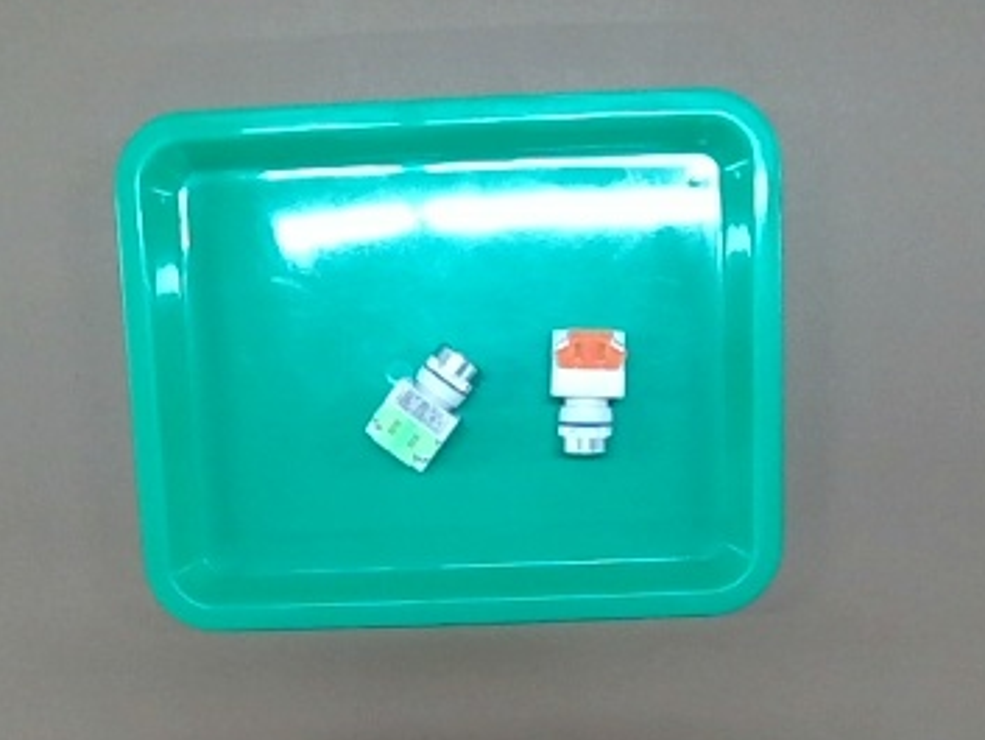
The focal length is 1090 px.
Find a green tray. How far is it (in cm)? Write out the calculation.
Location: (311, 247)
Endpoints: (132, 372), (779, 349)
Span in the image = √((779 − 132)² + (372 − 349)²) = 647 px
Real span ≈ 32.8 cm
Distance from the camera = focal length × real span ÷ span in the image = 1090 × 32.8 ÷ 647 = 55.3 cm
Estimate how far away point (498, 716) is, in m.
0.598
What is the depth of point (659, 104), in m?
0.525
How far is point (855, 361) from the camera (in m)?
0.568
